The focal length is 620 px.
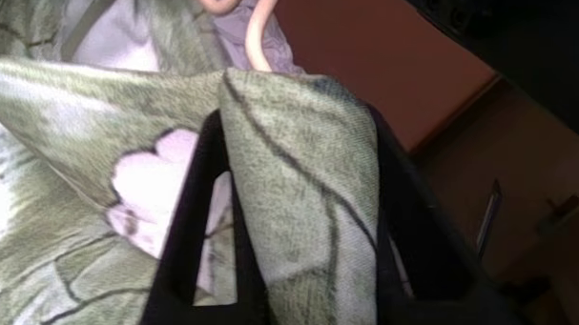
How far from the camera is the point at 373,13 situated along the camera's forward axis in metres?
2.516

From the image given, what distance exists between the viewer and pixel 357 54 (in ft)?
8.303

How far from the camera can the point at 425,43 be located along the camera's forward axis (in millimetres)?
2446

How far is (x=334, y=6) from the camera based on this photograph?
101.01 inches
